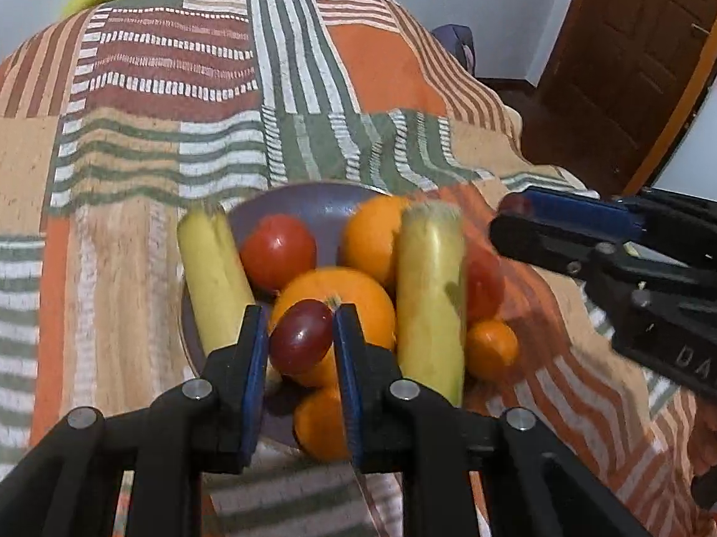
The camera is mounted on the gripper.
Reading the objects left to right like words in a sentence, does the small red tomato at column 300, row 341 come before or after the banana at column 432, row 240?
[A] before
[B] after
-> [A]
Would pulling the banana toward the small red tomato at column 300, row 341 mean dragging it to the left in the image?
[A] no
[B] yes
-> [B]
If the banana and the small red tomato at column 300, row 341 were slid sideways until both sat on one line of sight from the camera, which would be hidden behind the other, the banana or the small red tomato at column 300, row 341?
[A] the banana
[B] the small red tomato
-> [A]
